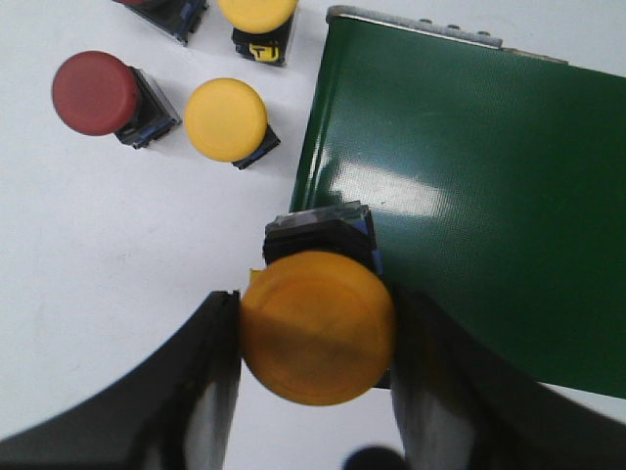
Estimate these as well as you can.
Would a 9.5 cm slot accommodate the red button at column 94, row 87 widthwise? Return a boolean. true
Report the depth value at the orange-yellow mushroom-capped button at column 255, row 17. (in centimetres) It's 21.9 cm away.
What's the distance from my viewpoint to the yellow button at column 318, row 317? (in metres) I'd say 0.109 m.
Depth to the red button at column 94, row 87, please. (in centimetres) Somewhere near 22.0 cm.
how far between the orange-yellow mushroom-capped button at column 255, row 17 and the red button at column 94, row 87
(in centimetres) It's about 8.0 cm.
